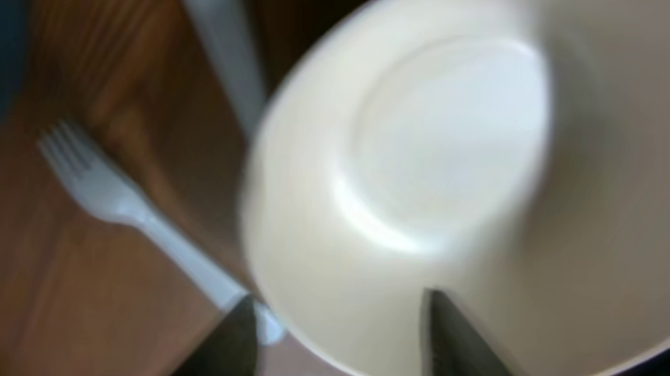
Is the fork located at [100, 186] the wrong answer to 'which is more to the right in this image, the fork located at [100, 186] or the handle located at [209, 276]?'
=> yes
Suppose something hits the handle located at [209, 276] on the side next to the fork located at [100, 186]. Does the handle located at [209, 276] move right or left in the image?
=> right
